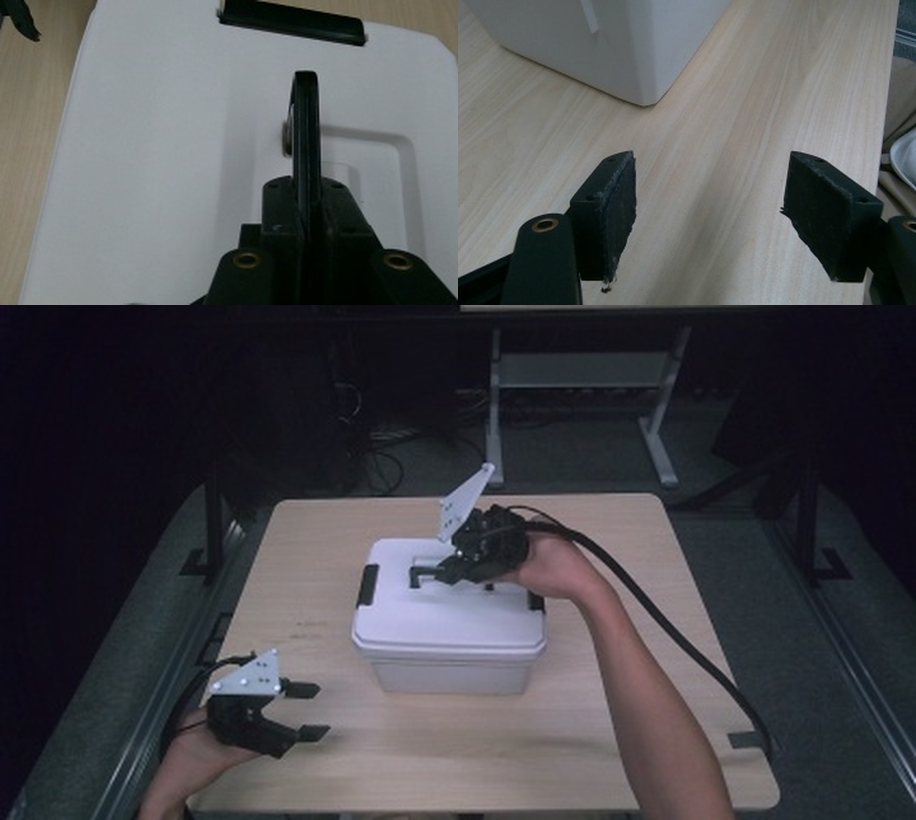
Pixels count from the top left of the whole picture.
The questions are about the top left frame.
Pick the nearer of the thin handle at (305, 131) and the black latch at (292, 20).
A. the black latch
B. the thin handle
B
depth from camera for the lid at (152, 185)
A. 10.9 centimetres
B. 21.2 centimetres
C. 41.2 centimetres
A
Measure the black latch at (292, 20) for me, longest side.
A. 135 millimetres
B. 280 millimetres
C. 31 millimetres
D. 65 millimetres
D
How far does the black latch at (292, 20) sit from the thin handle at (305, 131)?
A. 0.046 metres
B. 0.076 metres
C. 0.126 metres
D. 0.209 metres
B
